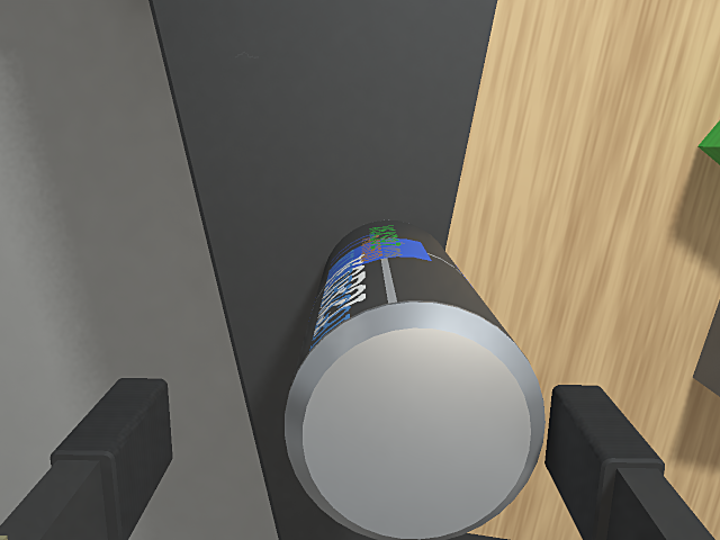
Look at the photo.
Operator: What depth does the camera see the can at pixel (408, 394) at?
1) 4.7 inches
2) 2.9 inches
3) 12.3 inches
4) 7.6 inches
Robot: 1
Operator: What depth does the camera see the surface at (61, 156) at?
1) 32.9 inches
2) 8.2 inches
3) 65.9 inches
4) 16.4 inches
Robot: 1
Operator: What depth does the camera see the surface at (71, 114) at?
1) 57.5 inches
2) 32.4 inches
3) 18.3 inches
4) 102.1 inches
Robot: 2
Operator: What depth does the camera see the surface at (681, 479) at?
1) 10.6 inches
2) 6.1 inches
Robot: 1
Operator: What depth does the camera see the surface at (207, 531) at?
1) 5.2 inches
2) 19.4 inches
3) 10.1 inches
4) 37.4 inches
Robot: 4
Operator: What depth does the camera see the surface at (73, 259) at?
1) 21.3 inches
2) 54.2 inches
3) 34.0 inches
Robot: 3
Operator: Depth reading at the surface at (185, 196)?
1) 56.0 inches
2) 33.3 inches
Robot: 2
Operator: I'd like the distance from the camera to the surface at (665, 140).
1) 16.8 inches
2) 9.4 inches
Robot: 2
